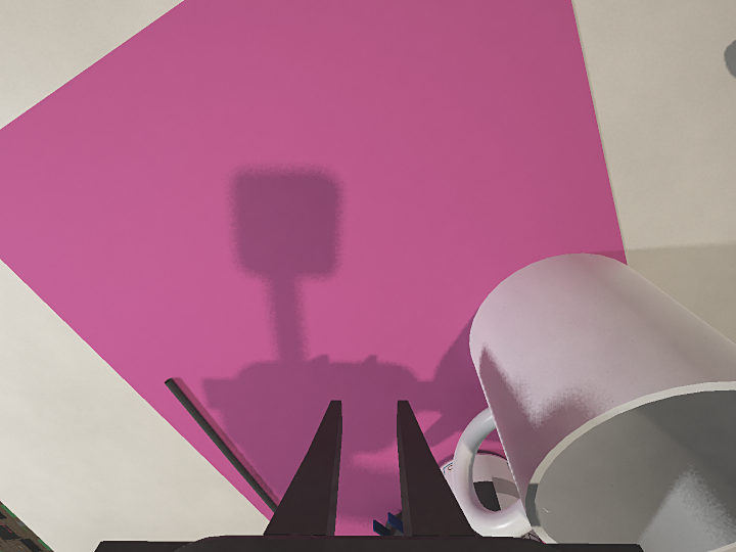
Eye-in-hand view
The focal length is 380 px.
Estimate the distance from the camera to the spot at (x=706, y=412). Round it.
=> 6 in or so.
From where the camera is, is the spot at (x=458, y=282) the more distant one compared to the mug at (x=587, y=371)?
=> yes
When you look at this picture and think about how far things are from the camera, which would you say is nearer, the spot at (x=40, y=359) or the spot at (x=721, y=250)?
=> That's the spot at (x=721, y=250).
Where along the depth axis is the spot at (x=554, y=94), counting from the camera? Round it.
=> Its depth is about 6 in.
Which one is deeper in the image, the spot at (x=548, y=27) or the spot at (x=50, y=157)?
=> The spot at (x=50, y=157) is the farther one.
